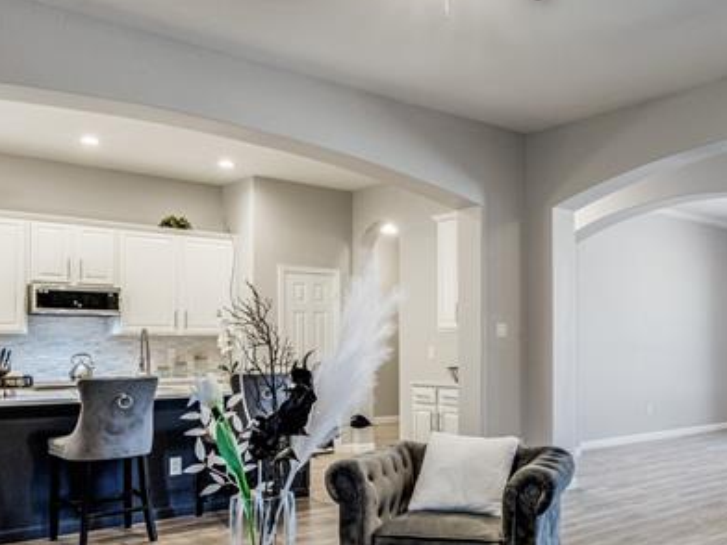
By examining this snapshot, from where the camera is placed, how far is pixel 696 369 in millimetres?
9765

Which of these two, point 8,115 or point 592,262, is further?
point 592,262

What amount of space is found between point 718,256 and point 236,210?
21.2 ft

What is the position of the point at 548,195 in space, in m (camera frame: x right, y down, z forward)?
(1.54, -0.61, 6.18)

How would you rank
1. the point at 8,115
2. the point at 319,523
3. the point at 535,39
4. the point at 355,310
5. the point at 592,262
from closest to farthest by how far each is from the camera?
1. the point at 355,310
2. the point at 535,39
3. the point at 319,523
4. the point at 8,115
5. the point at 592,262

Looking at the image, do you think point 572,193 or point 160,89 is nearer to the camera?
point 160,89

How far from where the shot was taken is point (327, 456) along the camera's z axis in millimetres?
8111

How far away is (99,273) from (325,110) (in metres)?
3.85

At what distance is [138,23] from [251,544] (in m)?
3.33

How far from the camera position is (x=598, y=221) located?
7.23 metres

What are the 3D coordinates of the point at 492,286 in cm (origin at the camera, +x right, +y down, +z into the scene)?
(108, 13, 614)

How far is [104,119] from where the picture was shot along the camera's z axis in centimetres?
682

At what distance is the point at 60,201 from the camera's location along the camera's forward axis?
843 cm

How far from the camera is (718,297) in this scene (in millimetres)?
10147

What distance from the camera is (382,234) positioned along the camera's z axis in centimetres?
958

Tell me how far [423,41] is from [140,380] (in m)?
2.63

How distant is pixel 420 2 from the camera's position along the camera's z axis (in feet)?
13.4

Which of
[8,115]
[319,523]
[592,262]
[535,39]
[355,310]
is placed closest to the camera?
[355,310]

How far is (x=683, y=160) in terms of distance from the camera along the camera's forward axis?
531 cm

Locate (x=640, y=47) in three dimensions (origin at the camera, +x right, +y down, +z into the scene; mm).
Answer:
(1648, -1301, 4429)

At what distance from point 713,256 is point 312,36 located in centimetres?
764

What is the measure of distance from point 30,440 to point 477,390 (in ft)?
10.2

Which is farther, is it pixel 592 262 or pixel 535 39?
pixel 592 262
